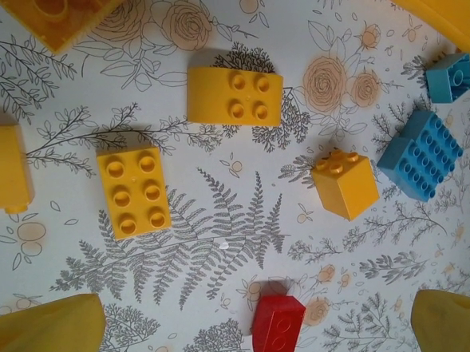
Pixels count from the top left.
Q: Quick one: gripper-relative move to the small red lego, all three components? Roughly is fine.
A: right: 2 cm / down: 13 cm / forward: 10 cm
